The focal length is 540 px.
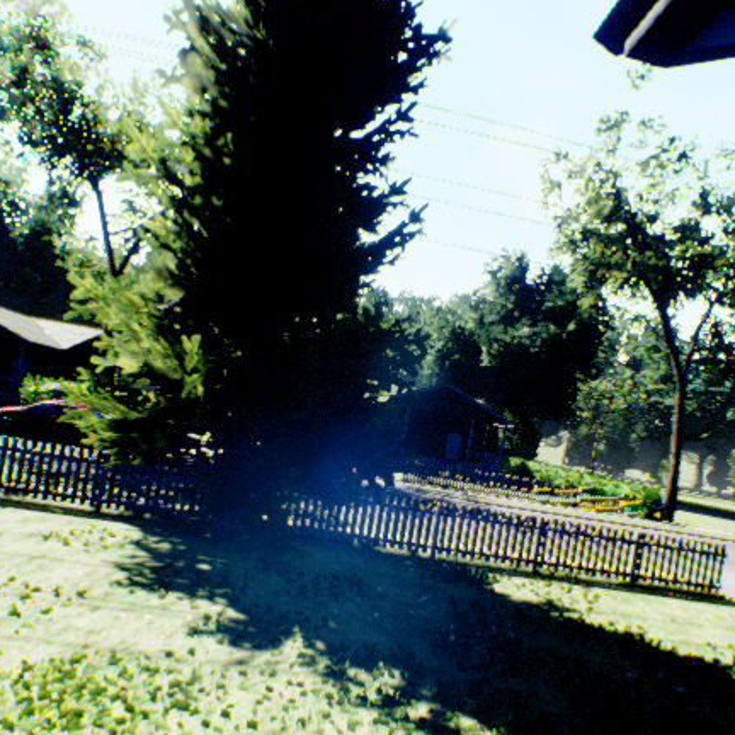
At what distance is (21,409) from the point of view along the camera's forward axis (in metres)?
22.8

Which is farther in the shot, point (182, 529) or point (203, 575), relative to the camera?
point (182, 529)

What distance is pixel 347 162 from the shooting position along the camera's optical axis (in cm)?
978

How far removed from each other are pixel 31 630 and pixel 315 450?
18.8 ft

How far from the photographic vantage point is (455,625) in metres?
7.98

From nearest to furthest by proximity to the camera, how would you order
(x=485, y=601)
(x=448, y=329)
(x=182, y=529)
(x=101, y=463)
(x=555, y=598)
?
(x=485, y=601) → (x=555, y=598) → (x=182, y=529) → (x=101, y=463) → (x=448, y=329)

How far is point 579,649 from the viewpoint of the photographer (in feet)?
25.4

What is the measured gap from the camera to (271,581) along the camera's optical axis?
28.9 ft

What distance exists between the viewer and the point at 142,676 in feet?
17.1

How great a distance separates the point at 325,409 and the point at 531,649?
5.50m

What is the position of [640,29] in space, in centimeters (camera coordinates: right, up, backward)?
(98, 119, -204)

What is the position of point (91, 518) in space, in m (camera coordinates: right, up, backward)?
(-5.67, -3.14, -11.15)

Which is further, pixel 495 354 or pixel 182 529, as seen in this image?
pixel 495 354

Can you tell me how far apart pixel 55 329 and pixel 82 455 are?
36.0 meters

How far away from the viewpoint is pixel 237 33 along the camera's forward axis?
34.4ft

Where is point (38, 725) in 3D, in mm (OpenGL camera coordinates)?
(-2650, -2899, -4218)

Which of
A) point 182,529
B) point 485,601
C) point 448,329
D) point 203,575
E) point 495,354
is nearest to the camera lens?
point 203,575

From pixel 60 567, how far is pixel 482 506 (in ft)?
62.7

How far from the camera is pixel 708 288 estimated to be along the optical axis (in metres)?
35.0

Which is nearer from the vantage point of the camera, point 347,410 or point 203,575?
point 203,575

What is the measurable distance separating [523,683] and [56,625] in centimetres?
555

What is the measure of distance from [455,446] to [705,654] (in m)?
36.8
